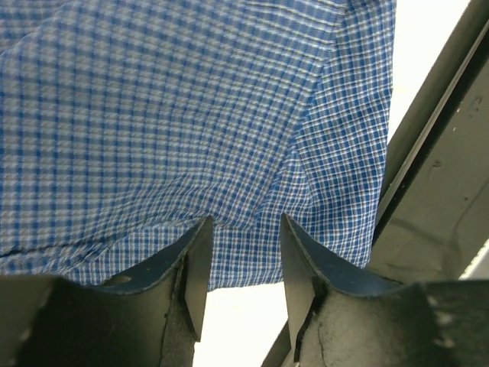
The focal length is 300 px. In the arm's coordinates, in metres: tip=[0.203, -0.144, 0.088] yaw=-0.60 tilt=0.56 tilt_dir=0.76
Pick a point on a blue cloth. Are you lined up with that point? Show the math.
Blue cloth: at (155, 115)
Where the gripper would land: (234, 181)
Error right in the picture ~ -0.046 m
Error up in the picture ~ 0.047 m
Picture right, in the arm's axes = (cos(yaw), sin(yaw)) = (cos(-0.60), sin(-0.60)) = (0.825, -0.565)
Picture up, in the arm's axes = (-sin(yaw), cos(yaw)) = (0.565, 0.825)
Move = error right * picture right + error up * picture up = -0.046 * (0.825, -0.565) + 0.047 * (0.565, 0.825) = (-0.011, 0.065) m
Goal = tip + move = (0.203, -0.144) + (-0.011, 0.065) = (0.192, -0.079) m
Distance to move = sqrt((-0.011)**2 + 0.065**2) = 0.066 m
Lined up (within 0.02 m)? 0.066 >= 0.02, so no
